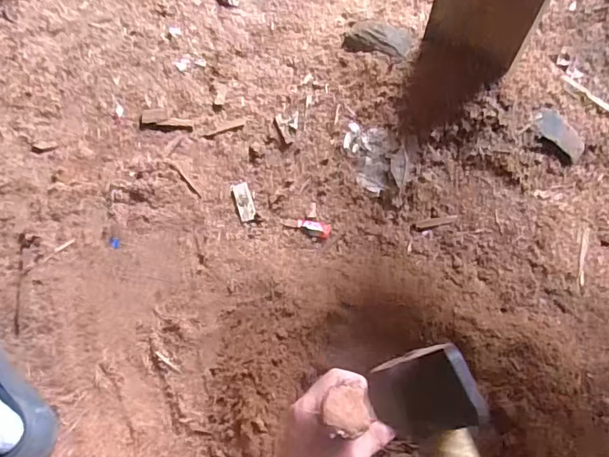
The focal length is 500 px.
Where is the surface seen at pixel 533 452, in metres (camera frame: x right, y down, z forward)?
(0.264, 0.258, 0.572)

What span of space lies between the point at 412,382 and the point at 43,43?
878mm

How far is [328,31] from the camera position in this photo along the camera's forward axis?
34.30 inches

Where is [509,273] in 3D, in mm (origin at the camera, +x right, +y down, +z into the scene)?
(275, 60, 667)

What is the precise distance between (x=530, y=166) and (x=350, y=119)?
27.3 centimetres

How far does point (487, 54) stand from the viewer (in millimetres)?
722

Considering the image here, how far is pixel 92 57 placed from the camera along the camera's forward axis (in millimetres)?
858

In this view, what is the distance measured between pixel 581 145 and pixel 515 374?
36.7 centimetres

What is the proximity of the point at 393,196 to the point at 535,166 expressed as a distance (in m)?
0.211

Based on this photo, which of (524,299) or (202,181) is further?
(202,181)

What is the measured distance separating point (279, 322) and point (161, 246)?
0.695ft

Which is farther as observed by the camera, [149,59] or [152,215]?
[149,59]

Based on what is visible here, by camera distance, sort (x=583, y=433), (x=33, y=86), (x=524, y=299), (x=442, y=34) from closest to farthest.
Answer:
(x=583, y=433) < (x=524, y=299) < (x=442, y=34) < (x=33, y=86)

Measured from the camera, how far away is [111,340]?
2.180 ft

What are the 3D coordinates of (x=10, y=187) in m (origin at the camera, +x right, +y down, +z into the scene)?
(-0.443, -0.062, 0.765)

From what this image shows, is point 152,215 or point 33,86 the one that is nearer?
point 152,215

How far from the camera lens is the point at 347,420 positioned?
367mm

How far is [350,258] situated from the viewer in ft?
2.197

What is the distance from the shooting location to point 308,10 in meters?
0.908

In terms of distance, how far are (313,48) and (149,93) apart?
0.285 m

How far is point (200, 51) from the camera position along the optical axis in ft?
2.876

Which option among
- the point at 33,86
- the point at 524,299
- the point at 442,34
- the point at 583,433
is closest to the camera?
the point at 583,433

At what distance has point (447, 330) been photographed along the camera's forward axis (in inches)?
24.62
